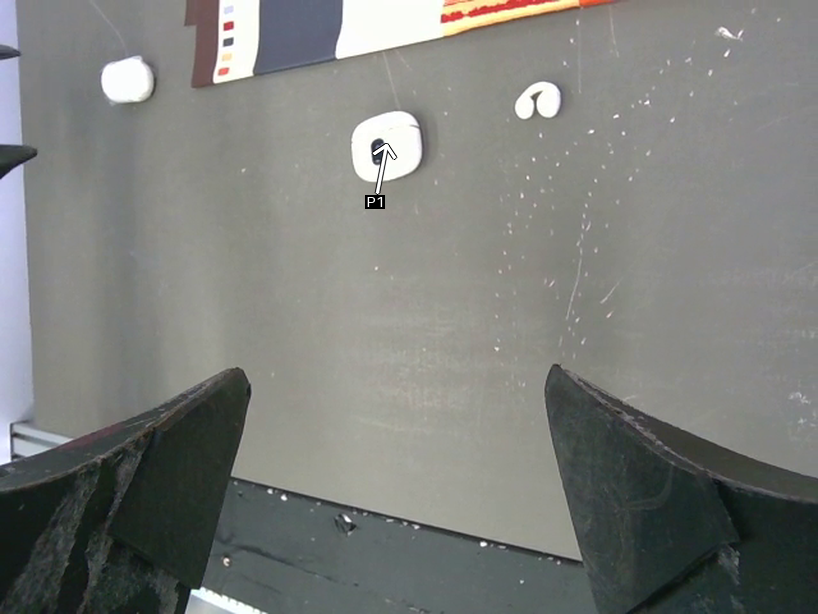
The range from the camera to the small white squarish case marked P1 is thirty-five centimetres.
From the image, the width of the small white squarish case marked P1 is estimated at five centimetres.
